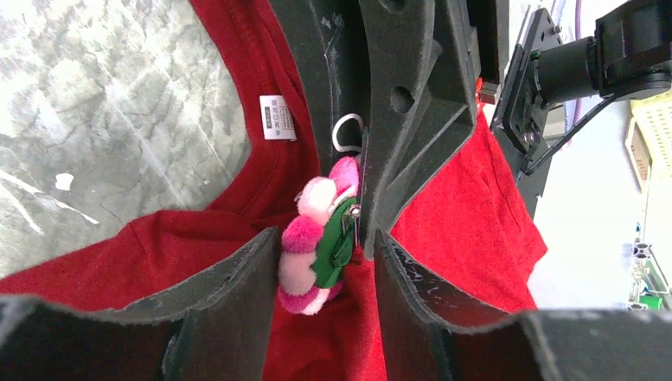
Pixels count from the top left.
**From the camera, how far is point (429, 353)?**
Roughly 63 mm from the viewpoint.

**From the camera, how far is point (515, 234)?**
Roughly 372 mm from the viewpoint.

**From the camera, how far is point (136, 141)?**
Roughly 177 mm from the viewpoint.

**From the camera, how far is point (150, 51)?**
Roughly 183 mm from the viewpoint.

